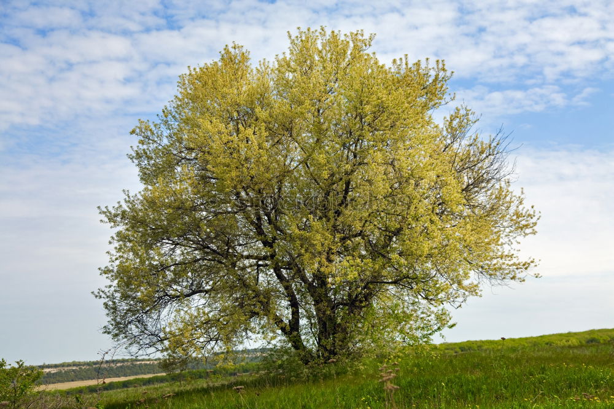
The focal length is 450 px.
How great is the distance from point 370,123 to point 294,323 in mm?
7884

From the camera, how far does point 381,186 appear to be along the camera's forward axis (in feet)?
47.9

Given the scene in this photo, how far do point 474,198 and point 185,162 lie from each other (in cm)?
1405

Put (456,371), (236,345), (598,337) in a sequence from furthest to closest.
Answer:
(598,337) → (236,345) → (456,371)

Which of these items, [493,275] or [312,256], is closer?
[312,256]

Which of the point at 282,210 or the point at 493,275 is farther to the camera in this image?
the point at 493,275

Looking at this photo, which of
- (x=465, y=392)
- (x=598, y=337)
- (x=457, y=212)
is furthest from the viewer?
(x=598, y=337)

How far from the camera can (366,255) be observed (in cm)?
1614

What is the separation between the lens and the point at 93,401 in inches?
580

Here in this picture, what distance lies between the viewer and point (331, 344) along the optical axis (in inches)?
603

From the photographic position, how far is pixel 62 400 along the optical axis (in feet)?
53.4

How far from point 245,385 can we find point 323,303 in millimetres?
3860

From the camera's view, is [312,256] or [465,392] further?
[312,256]

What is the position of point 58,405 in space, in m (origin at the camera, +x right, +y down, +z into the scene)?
(-8.31, 6.71, 14.87)

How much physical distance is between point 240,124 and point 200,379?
1503 centimetres

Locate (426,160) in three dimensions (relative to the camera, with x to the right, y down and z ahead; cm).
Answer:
(414, -152, 1545)

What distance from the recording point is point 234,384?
612 inches

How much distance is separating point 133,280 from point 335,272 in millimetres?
7260

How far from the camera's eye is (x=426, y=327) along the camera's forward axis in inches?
585

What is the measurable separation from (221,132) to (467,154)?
12.7m

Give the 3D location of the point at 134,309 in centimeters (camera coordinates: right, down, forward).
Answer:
(-664, 403, 1717)

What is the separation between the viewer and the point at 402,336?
1491 cm

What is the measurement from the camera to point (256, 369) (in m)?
15.9
